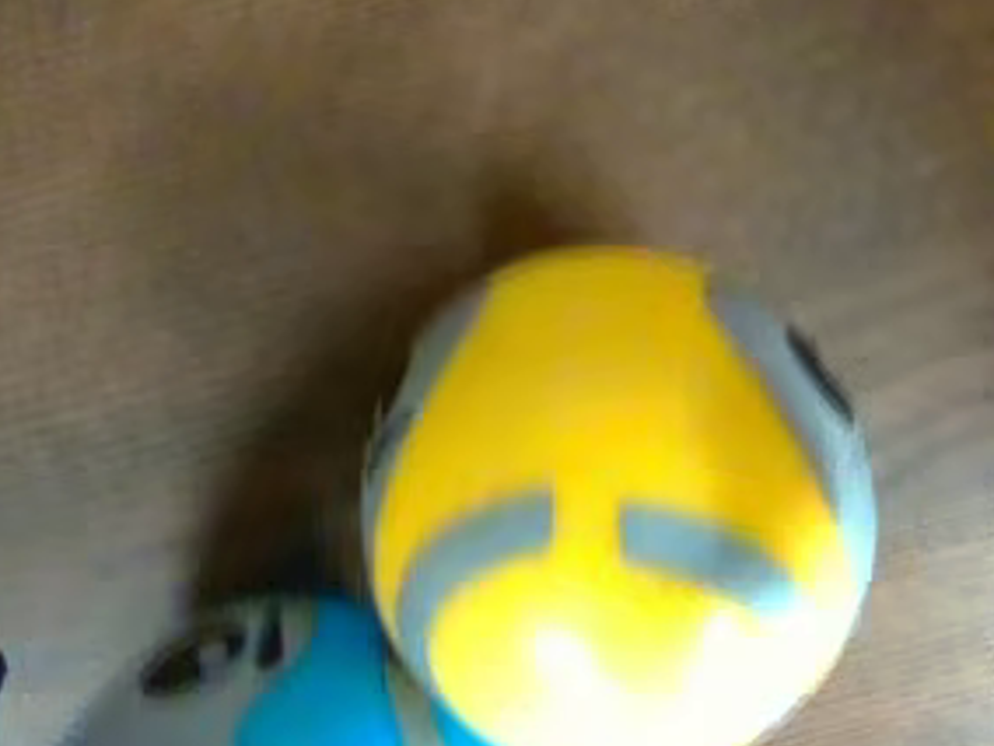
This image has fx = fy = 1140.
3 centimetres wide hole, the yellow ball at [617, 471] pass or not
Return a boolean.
False
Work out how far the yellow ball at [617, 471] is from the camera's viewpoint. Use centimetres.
It's roughly 11.2 centimetres from the lens.
